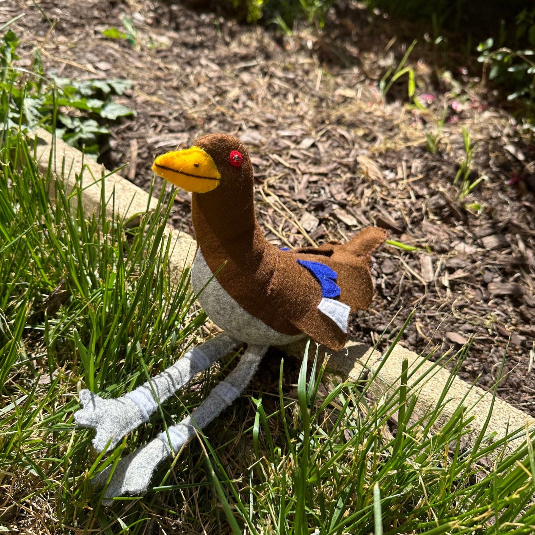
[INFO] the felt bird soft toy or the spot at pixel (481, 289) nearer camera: The felt bird soft toy
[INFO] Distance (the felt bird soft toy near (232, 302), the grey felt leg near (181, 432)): 8.0 cm
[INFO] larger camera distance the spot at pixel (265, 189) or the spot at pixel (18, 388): The spot at pixel (265, 189)
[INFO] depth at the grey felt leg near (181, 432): 43.6 cm
